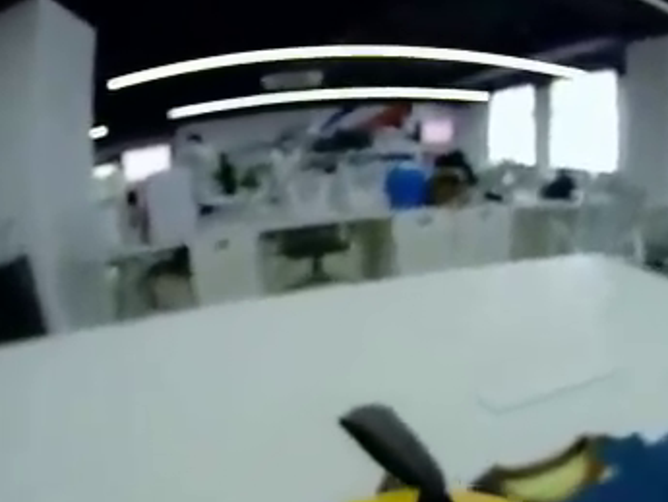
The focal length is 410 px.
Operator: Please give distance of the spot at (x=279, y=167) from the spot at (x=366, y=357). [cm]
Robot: I'd say 553.0 cm.
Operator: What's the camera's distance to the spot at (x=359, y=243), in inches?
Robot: About 127.4 in from the camera.
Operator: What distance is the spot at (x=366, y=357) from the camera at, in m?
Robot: 0.635 m or so.
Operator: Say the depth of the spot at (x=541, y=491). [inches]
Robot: Estimated at 11.8 in.
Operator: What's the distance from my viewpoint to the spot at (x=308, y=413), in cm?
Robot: Close to 49.9 cm.
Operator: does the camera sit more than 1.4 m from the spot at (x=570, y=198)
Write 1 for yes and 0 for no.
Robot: 1
